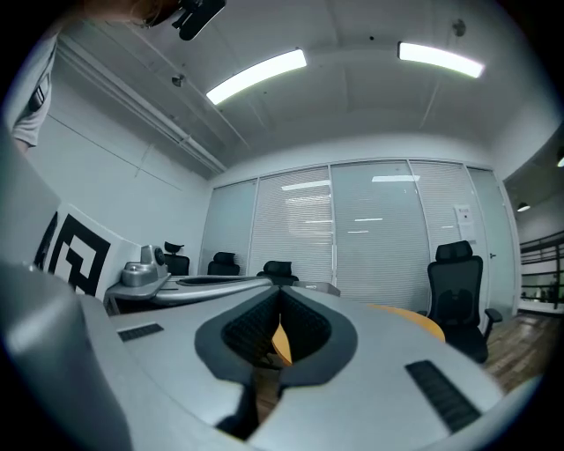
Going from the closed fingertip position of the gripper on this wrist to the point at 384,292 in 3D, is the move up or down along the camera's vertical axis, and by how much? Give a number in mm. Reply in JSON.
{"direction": "down", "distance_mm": 656}

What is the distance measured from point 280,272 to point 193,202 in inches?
82.65

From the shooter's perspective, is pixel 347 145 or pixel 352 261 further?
pixel 347 145

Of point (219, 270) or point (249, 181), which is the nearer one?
point (219, 270)

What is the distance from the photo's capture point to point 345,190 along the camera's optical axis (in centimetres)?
150.6

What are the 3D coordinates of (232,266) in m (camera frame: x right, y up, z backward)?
(-0.679, -0.593, -1.663)

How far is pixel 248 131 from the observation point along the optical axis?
2.442m

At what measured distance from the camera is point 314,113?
6.609ft

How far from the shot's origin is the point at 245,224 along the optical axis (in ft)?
6.225

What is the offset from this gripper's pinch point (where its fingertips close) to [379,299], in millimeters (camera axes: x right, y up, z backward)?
(980, -737, -954)

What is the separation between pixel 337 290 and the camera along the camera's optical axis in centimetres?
65.0

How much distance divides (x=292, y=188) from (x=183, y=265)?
2.117 metres

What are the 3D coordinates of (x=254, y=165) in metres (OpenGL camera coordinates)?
(-0.502, 0.989, -2.182)

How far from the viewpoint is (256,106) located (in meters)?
1.918

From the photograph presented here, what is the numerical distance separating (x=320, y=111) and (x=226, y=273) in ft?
10.097

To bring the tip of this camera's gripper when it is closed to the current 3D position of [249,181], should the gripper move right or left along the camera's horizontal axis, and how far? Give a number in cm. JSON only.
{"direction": "left", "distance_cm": 54.6}

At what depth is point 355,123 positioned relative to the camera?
5.532 ft

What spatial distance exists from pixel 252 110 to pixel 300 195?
1913 mm

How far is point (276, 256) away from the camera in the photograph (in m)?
1.594

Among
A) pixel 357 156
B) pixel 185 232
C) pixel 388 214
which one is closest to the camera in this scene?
pixel 388 214

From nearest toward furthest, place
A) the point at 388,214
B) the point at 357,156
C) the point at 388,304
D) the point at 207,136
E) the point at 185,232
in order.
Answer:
1. the point at 388,304
2. the point at 388,214
3. the point at 357,156
4. the point at 185,232
5. the point at 207,136

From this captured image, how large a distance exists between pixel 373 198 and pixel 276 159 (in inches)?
59.76

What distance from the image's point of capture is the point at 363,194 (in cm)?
140.7

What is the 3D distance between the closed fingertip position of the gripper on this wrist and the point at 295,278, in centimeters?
127.4

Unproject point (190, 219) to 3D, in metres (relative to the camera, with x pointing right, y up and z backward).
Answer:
(-1.685, 0.041, -2.148)

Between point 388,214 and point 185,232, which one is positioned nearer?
point 388,214

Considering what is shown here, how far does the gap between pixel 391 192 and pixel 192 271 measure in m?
3.201
